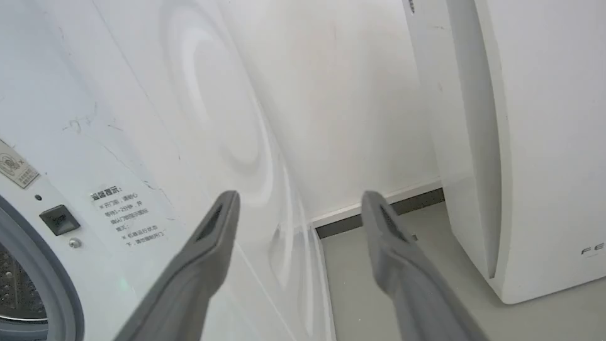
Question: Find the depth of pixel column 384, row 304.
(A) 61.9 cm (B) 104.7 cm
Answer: (A) 61.9 cm

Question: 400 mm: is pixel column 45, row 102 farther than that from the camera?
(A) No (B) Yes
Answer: (A) No

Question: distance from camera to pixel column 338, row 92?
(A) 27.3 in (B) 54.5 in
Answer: (A) 27.3 in

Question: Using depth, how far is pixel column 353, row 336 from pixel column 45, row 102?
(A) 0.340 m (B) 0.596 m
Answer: (B) 0.596 m

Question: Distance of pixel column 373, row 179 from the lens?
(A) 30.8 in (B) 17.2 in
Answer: (A) 30.8 in

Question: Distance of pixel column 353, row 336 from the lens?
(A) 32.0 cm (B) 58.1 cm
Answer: (B) 58.1 cm

